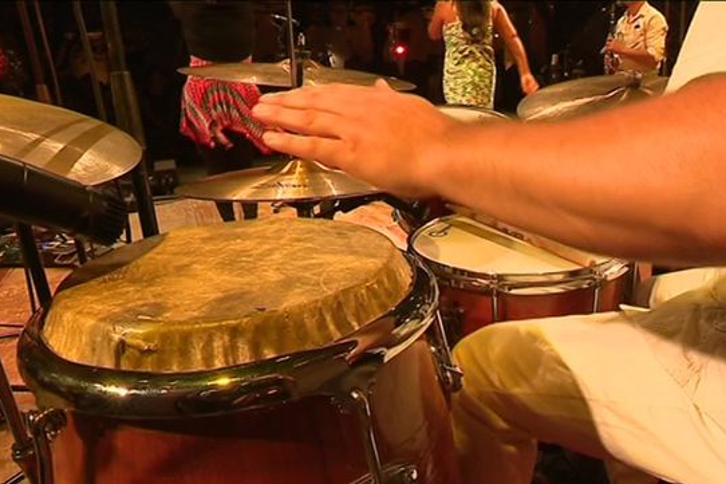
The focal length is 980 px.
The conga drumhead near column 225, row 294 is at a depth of 28.8 inches.
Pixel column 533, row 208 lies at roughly 25.7 inches from the camera.
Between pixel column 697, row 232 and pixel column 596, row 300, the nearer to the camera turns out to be pixel column 697, row 232.
